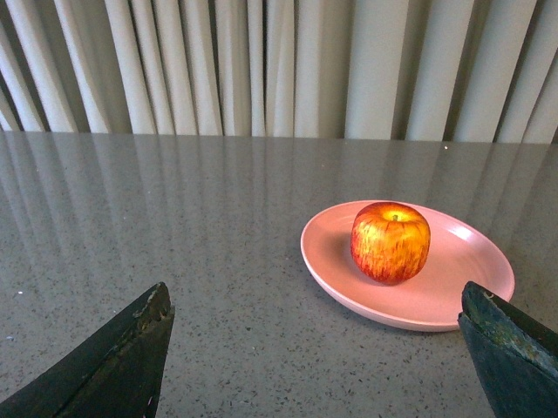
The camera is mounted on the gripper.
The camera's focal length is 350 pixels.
Distance, the point at <78, 371> to the apple at pixel <391, 241>?
That's roughly 26.0 cm.
The apple at pixel <391, 241> and the plate at pixel <462, 261>: which one is nearer to the camera?
Looks like the apple.
Depth of the point at <540, 77> from the viewer?
The point at <540, 77> sits about 65.1 cm away.
